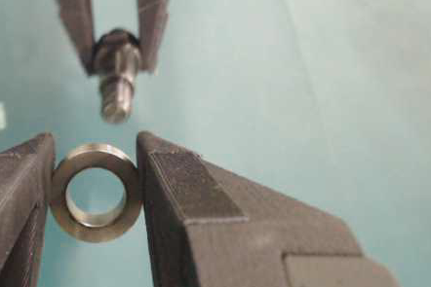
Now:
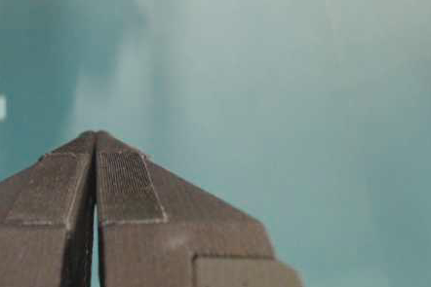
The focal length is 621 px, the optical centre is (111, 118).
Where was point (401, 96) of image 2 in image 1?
[419, 281]
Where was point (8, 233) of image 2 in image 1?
on the gripper
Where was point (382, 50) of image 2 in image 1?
[393, 230]
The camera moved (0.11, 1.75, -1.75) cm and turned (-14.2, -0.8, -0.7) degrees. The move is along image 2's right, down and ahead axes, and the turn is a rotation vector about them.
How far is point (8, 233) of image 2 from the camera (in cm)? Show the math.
In image 1: it moves with the camera, so can't triangulate
Depth by eye ≈ 8.1 cm
